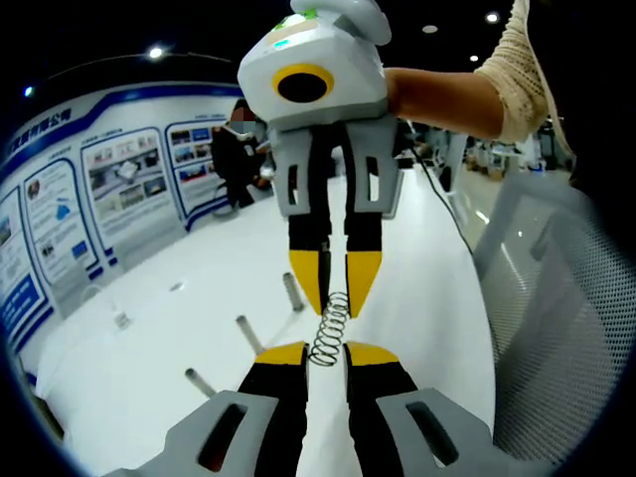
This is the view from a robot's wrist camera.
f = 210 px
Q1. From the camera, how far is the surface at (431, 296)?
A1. 24.1 centimetres, roughly.

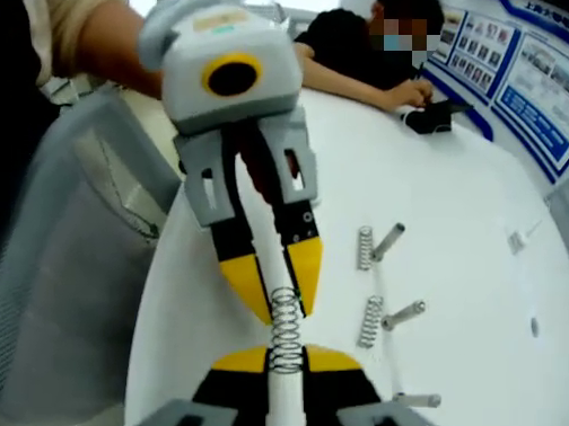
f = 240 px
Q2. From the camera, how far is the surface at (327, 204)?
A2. 29.2 centimetres, roughly.

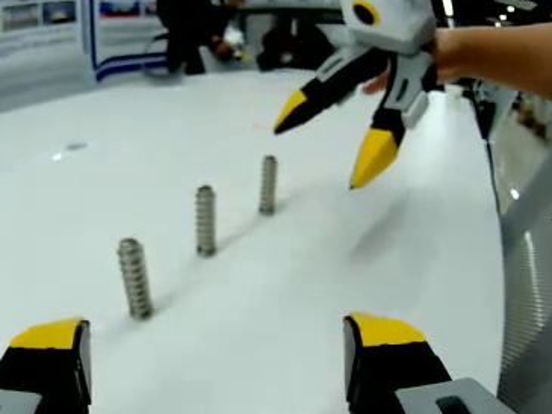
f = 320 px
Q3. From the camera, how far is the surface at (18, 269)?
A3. 19.4 centimetres, roughly.

